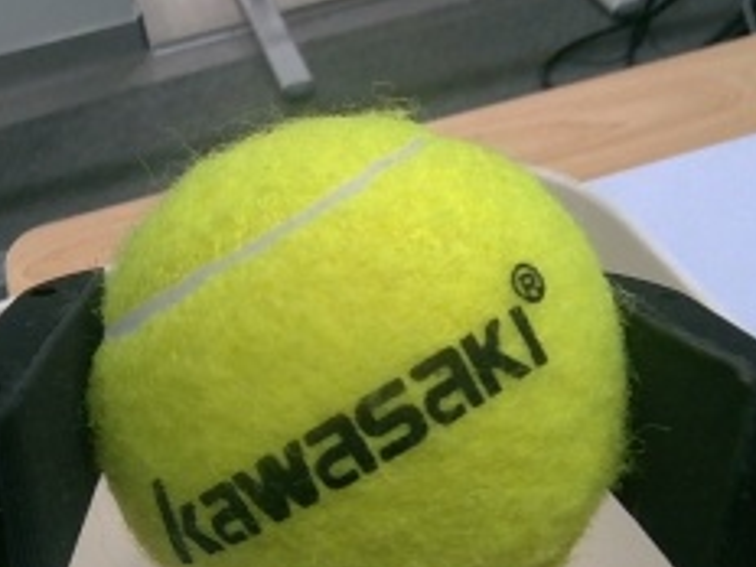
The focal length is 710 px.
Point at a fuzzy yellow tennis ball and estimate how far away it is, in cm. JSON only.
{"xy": [360, 382], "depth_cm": 5.7}
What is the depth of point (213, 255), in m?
0.06
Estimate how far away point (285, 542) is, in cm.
6.1
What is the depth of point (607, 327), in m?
0.07
